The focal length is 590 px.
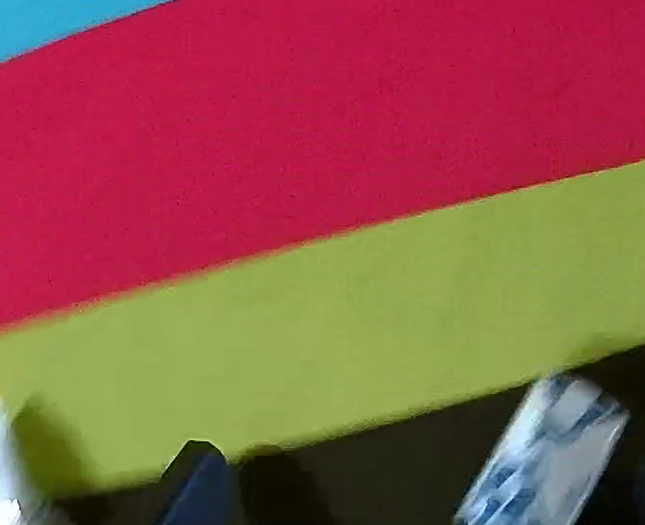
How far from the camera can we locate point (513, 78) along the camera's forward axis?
0.400 ft

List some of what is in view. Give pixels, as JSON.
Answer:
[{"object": "blue-and-white packet", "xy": [541, 467]}]

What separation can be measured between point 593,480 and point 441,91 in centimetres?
8.7

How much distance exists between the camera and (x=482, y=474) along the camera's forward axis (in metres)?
0.108

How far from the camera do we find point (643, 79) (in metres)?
0.119

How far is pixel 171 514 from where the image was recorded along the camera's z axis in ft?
0.291

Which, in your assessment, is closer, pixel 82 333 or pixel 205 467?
pixel 205 467

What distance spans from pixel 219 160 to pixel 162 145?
0.046 feet

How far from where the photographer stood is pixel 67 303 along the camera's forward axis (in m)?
0.135

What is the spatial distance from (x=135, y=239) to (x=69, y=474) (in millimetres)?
57

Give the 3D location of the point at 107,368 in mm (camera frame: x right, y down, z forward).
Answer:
(-51, 24, 131)

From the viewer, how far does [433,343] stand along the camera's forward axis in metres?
0.120

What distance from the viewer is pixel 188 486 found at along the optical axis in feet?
0.313

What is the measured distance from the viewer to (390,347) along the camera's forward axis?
0.399 feet

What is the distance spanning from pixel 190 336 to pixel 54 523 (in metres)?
0.058

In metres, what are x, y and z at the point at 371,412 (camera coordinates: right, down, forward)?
(0.009, 0.031, 0.118)
